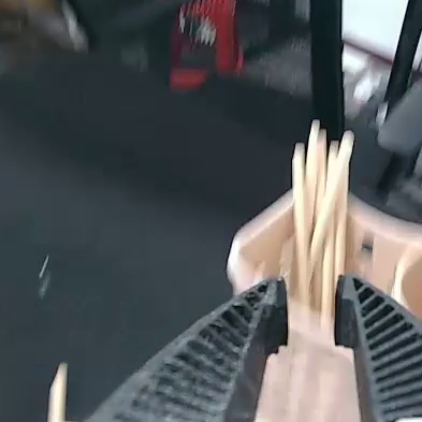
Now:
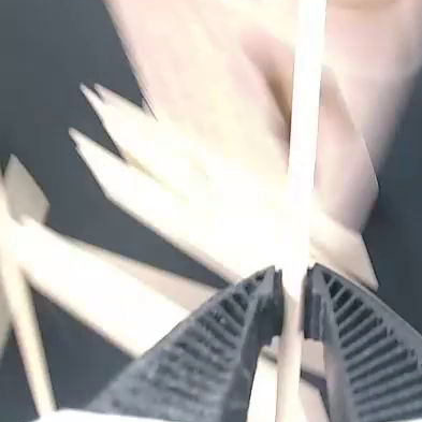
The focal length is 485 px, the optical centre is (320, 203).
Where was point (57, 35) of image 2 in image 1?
[156, 261]
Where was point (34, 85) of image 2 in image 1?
[123, 311]
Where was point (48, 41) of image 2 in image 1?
[147, 265]
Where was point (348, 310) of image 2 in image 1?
on the gripper
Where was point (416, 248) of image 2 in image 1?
out of view
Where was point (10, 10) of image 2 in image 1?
[119, 228]
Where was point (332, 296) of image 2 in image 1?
on the gripper
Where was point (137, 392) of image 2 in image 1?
on the gripper
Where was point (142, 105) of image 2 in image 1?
hidden
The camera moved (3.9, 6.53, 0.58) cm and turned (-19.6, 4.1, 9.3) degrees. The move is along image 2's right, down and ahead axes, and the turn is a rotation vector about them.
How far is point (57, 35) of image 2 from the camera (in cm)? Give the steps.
In image 1: (156, 261)
Lens distortion: small
With the camera's turn undone = (156, 261) rotated by (19.6, -4.1, -9.3) degrees = (113, 123)
Parallax in y = 123 - 35 = 88 px
Pixels from centre = 123 - 203 = -80 px
Depth = (focal length * move down - pixels from centre * move ahead) / parallax = (485 * 6.53 - (-80) * 0.58) / 88 = (3167.05 - (-46.4)) / 88 = 3213.45 / 88 = 36.5 cm
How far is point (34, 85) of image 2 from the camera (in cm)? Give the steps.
In image 1: (123, 311)
Lens distortion: small
With the camera's turn undone = (123, 311) rotated by (19.6, -4.1, -9.3) degrees = (94, 178)
Parallax in y = 178 - 85 = 93 px
Pixels from centre = 178 - 203 = -25 px
Depth = (focal length * move down - pixels from centre * move ahead) / parallax = (485 * 6.53 - (-25) * 0.58) / 93 = (3167.05 - (-14.5)) / 93 = 3181.55 / 93 = 34.2 cm
